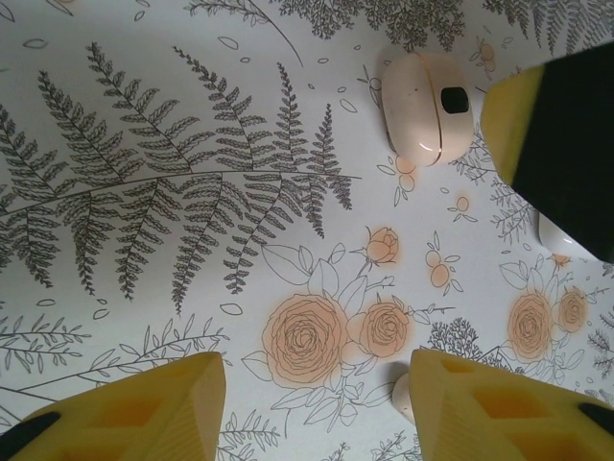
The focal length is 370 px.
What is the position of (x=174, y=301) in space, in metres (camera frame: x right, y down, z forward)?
(-0.052, 0.027, 0.141)

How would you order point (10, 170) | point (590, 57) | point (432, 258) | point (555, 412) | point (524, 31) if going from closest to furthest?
point (555, 412) < point (590, 57) < point (10, 170) < point (432, 258) < point (524, 31)

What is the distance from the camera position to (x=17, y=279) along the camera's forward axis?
122 mm

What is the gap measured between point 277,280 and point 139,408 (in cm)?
9.3

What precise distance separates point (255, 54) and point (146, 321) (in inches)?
4.62

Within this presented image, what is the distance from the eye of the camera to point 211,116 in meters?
0.15

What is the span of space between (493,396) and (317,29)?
16.5 centimetres

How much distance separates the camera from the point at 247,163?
0.512 ft

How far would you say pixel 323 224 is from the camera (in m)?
0.17

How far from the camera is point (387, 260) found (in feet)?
0.60

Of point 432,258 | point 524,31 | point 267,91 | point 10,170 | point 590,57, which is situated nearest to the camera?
point 590,57

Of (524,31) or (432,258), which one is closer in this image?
(432,258)

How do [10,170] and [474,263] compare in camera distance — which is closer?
[10,170]

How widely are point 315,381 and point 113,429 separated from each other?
11.5 centimetres

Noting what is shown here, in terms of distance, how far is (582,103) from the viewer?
94 mm

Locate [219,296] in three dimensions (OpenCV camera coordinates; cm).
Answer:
(-3.6, 2.6, 14.8)

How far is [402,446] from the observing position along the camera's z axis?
181 millimetres

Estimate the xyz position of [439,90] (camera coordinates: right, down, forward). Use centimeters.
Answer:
(5.9, -6.4, 17.0)

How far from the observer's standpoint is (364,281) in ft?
0.58

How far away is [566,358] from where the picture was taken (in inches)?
9.28

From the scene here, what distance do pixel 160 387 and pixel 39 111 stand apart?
4.33 inches

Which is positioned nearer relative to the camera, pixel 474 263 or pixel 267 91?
pixel 267 91

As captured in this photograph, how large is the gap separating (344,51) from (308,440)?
0.18 meters
